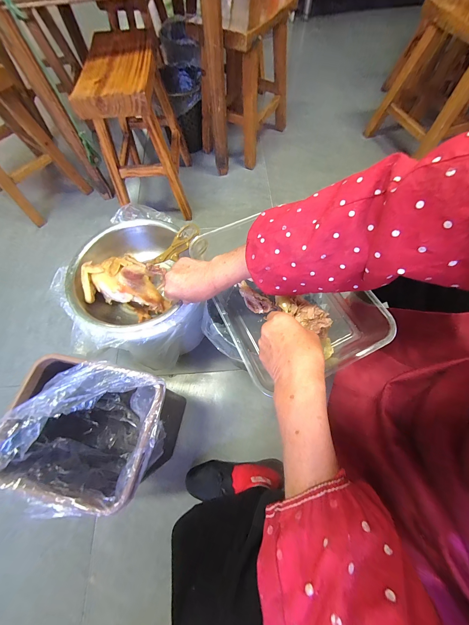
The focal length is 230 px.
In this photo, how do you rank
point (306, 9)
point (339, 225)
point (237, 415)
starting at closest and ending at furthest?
1. point (339, 225)
2. point (237, 415)
3. point (306, 9)

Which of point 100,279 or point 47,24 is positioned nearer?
point 100,279

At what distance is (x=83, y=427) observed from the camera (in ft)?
1.689

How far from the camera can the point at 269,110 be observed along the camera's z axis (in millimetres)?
1028

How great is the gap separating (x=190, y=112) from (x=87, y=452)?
123.7cm

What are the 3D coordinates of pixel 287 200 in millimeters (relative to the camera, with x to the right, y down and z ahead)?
(236, -497, 1025)

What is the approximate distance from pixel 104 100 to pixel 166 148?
194 mm

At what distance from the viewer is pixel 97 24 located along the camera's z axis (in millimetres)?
1244

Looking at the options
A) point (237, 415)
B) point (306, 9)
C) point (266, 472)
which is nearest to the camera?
point (266, 472)

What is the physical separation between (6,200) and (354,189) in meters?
1.425

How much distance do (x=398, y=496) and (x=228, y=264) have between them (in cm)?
39.4

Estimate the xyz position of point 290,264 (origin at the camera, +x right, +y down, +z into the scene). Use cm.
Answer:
(7.2, -6.3, 29.9)

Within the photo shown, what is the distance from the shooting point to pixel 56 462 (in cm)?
42.1

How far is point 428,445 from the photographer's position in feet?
0.993

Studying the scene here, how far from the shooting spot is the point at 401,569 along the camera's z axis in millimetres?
159

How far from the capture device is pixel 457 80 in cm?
112.8

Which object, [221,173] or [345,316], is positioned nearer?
[345,316]

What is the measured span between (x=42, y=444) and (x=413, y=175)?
2.199 ft

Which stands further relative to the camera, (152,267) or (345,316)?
(345,316)

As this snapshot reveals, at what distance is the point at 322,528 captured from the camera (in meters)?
0.170

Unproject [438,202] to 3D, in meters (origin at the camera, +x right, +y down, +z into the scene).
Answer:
(0.160, -0.087, 0.183)

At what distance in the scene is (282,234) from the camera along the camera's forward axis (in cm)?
28.9

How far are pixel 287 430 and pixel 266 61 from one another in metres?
1.720
